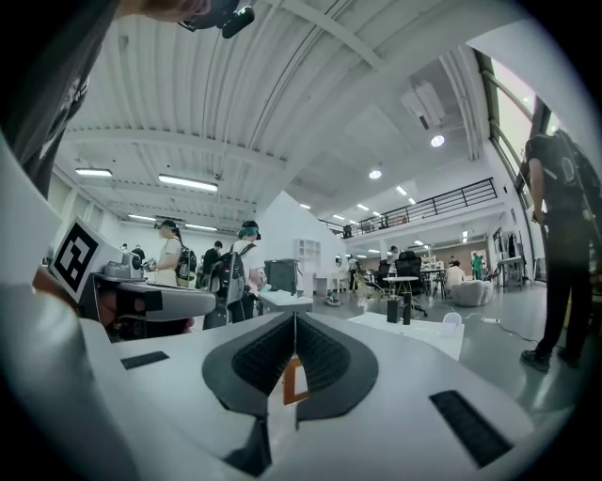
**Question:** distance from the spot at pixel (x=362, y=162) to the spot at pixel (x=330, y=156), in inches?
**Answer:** I get 59.9 in.

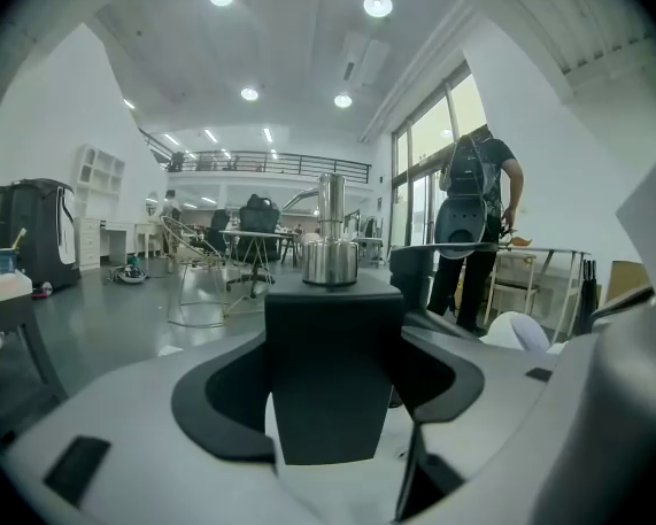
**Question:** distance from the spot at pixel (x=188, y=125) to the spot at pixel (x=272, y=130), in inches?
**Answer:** I get 136.0 in.

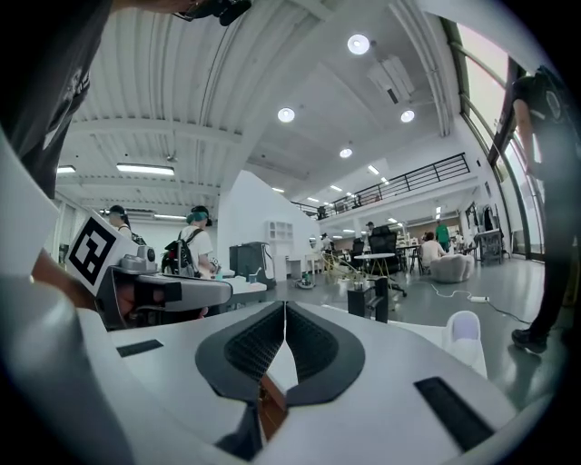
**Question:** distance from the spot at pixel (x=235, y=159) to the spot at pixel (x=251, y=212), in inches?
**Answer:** I get 78.3 in.

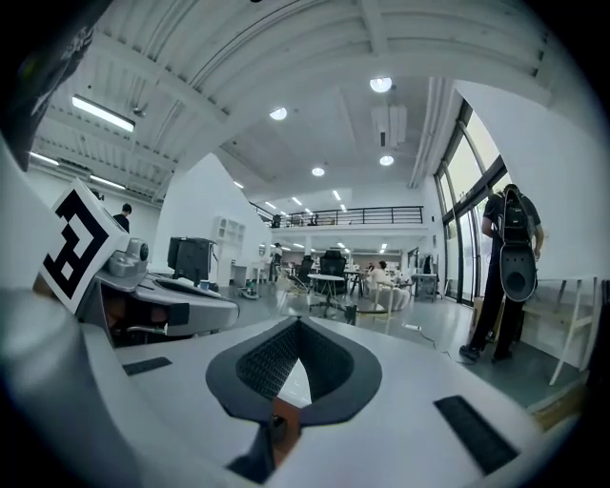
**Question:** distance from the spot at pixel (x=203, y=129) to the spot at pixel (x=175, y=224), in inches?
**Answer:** I get 76.2 in.

